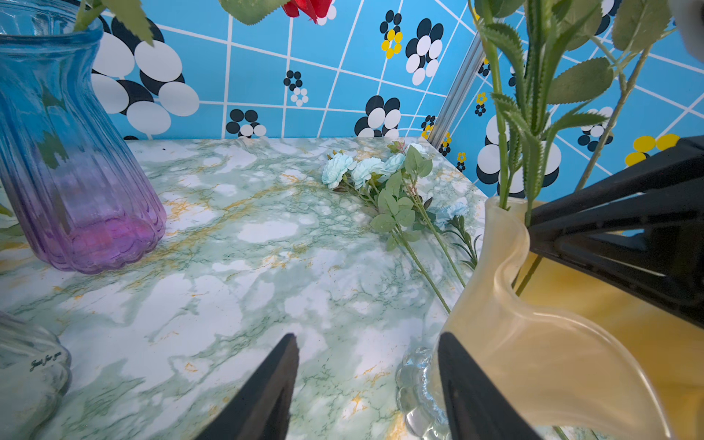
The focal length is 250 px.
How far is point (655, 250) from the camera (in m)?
0.14
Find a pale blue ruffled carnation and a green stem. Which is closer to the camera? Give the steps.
Pale blue ruffled carnation: pixel (341, 164), depth ≈ 47.1 cm
Green stem: pixel (399, 233), depth ≈ 42.7 cm
Compare the depths: 42.7 < 47.1
Answer: green stem
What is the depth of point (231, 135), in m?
0.51
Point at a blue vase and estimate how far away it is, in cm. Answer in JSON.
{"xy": [86, 205], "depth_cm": 23.1}
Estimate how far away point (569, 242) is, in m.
0.14
